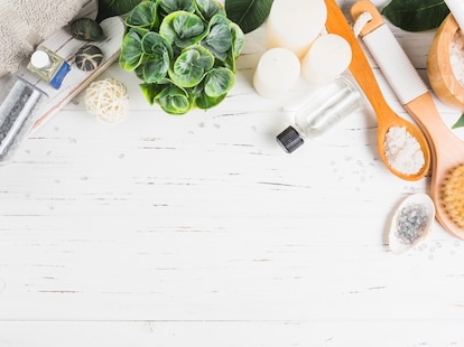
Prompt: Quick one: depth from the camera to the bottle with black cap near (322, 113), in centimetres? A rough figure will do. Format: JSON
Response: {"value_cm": 68}

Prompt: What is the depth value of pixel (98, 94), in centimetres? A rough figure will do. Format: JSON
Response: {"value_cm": 64}

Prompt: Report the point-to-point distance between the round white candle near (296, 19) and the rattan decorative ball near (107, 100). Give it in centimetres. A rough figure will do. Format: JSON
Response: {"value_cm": 19}

